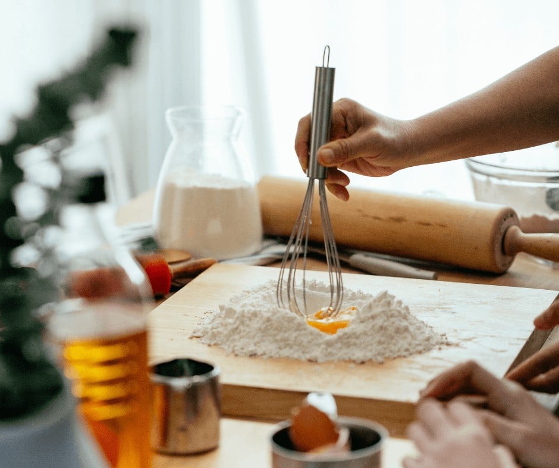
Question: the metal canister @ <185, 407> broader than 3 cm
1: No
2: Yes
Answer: 2: Yes

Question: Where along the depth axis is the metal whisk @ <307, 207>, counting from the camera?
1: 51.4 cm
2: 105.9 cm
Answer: 2: 105.9 cm

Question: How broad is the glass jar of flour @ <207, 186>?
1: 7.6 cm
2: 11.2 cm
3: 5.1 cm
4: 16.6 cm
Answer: 2: 11.2 cm

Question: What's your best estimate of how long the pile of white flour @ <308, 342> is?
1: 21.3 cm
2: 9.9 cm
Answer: 1: 21.3 cm

